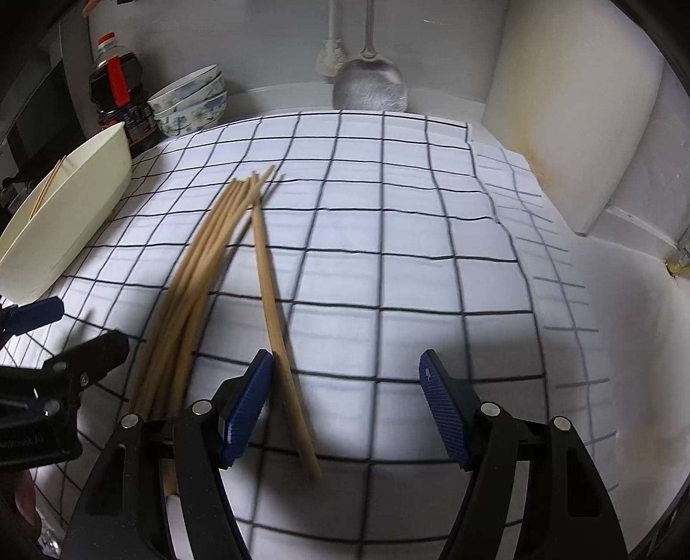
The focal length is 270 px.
(1) distance from the surface at (x=282, y=279) to the surface at (x=296, y=230)?
Solution: 42 millimeters
(2) depth check: the surface at (x=168, y=437) vs the surface at (x=296, y=230), which is farther
Solution: The surface at (x=296, y=230)
(3) Answer this for the image: the surface at (x=371, y=247) closer to the camera than the surface at (x=304, y=373)? True or false?
Solution: False
(4) What's the depth of the surface at (x=444, y=437) in this frame?
Solution: 78 millimeters
(5) Could you figure out which of the surface at (x=424, y=384) and the surface at (x=282, y=279) is farther away?
Solution: The surface at (x=282, y=279)
(6) Using depth, how far is the surface at (x=168, y=437) from the surface at (x=444, y=437)?
Solution: 92 millimeters
